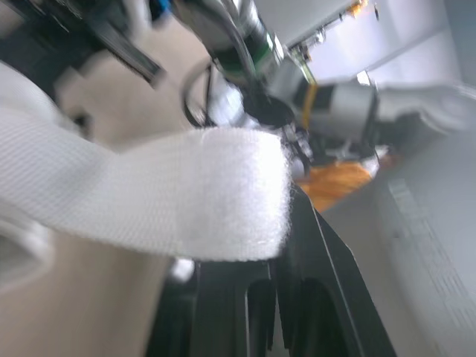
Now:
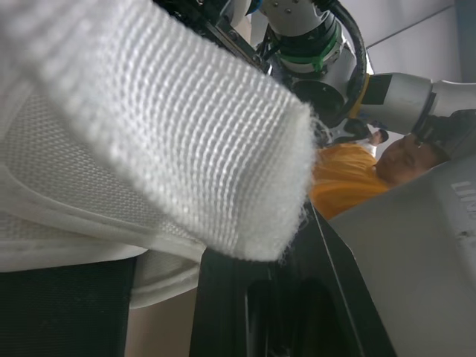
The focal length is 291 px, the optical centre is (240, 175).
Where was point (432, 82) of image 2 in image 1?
[378, 89]
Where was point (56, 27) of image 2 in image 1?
out of view
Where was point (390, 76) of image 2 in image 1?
[334, 87]
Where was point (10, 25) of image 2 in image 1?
out of view
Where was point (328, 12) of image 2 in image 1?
[247, 27]
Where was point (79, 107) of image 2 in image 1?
out of view
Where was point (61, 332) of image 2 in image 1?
out of view
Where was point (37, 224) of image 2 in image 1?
out of view
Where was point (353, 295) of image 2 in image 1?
on the gripper
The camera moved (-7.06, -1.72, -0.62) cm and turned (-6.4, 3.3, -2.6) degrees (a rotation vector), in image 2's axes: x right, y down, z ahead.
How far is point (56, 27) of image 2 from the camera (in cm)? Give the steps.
In image 1: out of view, so can't triangulate
Estimated depth ≈ 5.0 cm
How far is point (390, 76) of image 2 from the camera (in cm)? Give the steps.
In image 1: (334, 87)
Lens distortion: small
Without the rotation = (334, 87) rotated by (6.4, -3.3, 2.6) degrees = (324, 56)
Parallax in x = 324 - 390 = -66 px
Pixels from centre = 324 - 240 = 84 px
Depth = (focal length · move right - pixels from centre · move ahead) / parallax = (291 · (-7.06) - 84 · (-0.62)) / (-66) = (-2054.46 - (-52.08)) / (-66) = -2002.38 / (-66) = 30.3 cm
